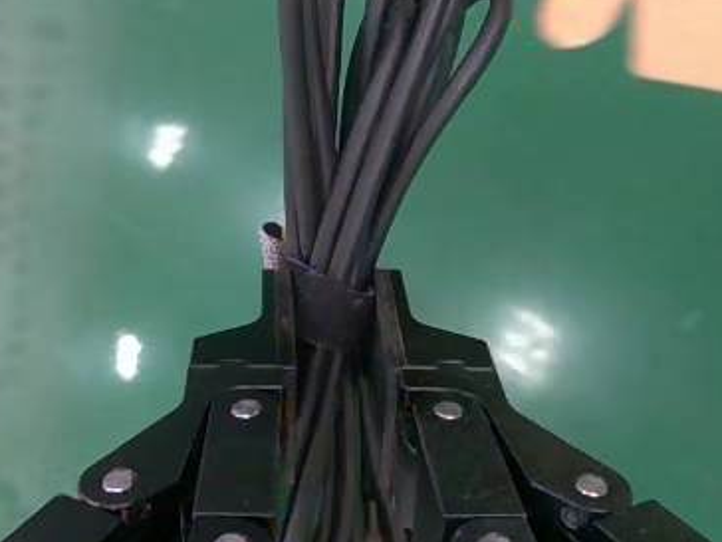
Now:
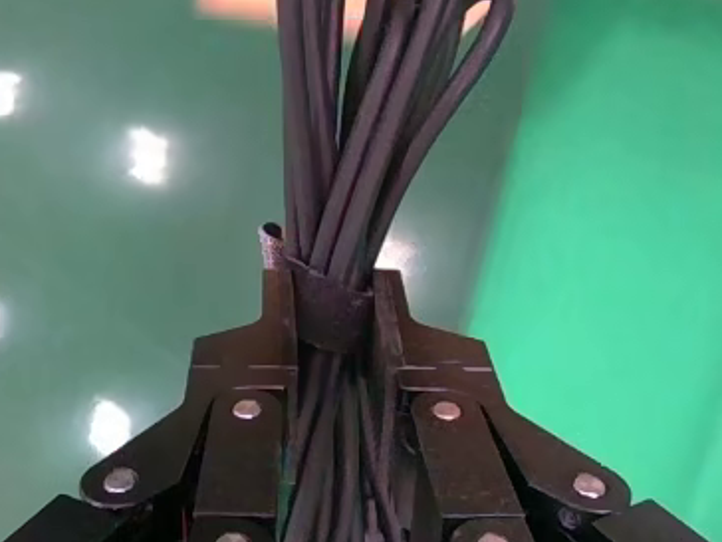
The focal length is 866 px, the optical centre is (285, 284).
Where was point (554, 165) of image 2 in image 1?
out of view
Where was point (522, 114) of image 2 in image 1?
out of view
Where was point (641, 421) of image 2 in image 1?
out of view
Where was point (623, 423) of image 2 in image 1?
out of view
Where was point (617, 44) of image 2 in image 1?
out of view
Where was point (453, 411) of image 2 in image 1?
on the gripper
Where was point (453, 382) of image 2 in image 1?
on the gripper
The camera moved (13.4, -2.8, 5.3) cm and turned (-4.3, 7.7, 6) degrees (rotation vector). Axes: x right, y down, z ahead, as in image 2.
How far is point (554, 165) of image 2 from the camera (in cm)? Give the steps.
Match in image 1: out of view, so can't triangulate
Depth ~ 33.9 cm
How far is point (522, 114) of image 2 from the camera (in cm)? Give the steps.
Match in image 1: out of view, so can't triangulate
Depth ~ 34.4 cm
